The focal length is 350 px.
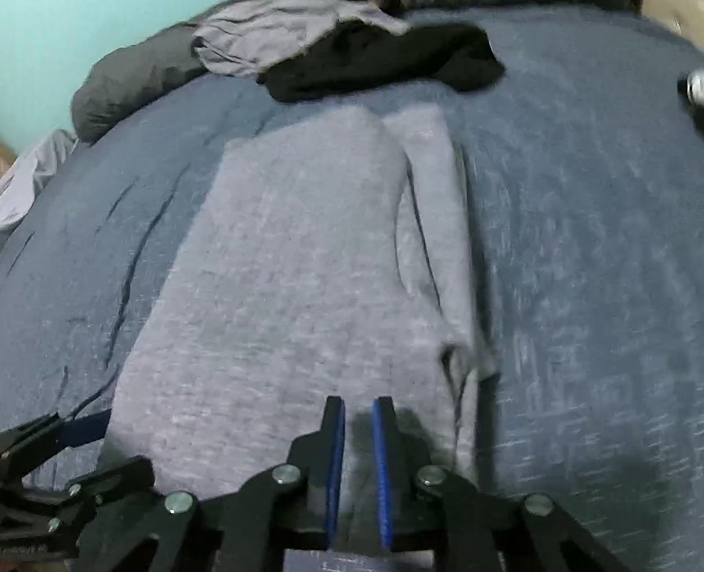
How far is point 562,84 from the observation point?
1.033 ft

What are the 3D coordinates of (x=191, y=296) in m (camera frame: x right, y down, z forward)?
(-0.102, 0.005, 0.204)

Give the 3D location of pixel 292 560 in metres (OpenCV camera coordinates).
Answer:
(-0.031, 0.135, 0.130)

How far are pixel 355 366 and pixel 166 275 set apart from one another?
9.79 inches

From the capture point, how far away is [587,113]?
0.881 ft

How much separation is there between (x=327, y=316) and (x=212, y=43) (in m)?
0.847

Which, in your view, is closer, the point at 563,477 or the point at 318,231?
the point at 563,477

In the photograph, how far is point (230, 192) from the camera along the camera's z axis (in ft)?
0.869

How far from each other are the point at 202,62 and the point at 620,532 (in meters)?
1.045

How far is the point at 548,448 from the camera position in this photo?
127mm

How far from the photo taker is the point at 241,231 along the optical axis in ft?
0.746

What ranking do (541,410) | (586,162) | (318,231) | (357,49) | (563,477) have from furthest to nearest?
(357,49), (586,162), (318,231), (541,410), (563,477)

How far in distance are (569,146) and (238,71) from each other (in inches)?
28.42

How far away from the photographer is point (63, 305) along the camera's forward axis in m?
0.353

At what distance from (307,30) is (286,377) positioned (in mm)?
669

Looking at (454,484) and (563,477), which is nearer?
(454,484)

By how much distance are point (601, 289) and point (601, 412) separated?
0.246 feet

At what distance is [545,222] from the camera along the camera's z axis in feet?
0.685

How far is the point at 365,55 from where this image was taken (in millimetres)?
402

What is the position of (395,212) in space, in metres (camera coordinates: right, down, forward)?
(0.023, -0.040, 0.186)

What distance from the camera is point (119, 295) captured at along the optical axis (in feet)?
1.011

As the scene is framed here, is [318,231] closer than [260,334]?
No

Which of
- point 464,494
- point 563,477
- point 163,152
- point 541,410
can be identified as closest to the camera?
point 464,494
